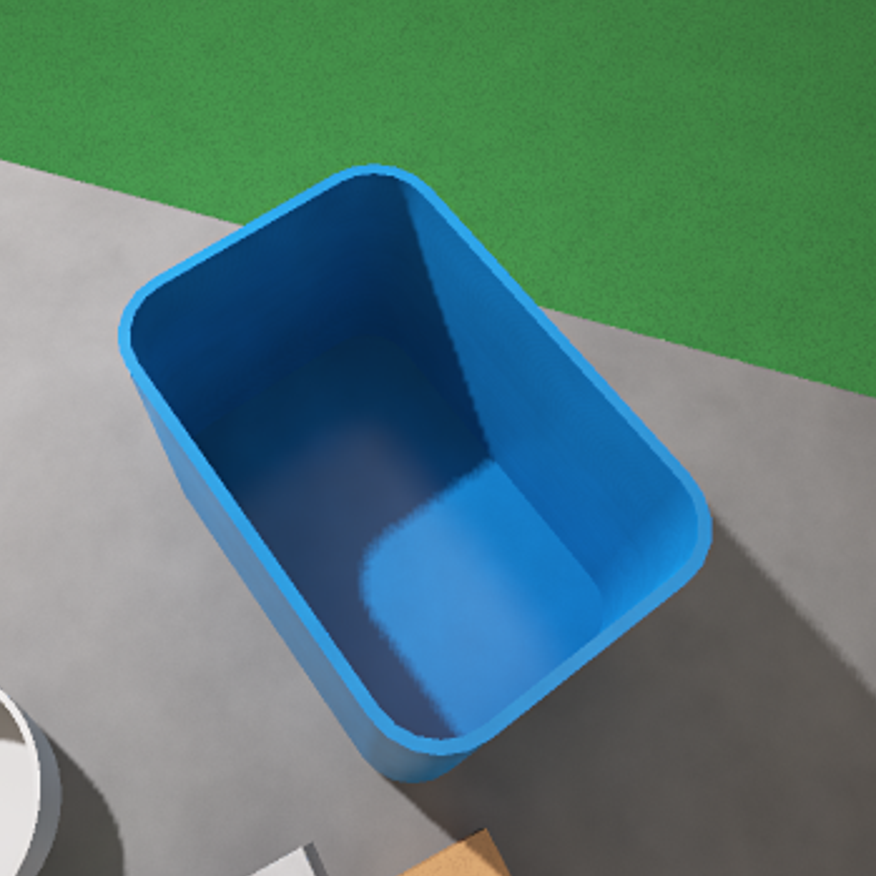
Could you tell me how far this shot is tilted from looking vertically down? 23 deg
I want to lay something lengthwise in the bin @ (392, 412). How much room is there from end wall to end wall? 19.9cm
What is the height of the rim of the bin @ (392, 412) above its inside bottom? 13.9cm
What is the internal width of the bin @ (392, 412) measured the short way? 13.2cm
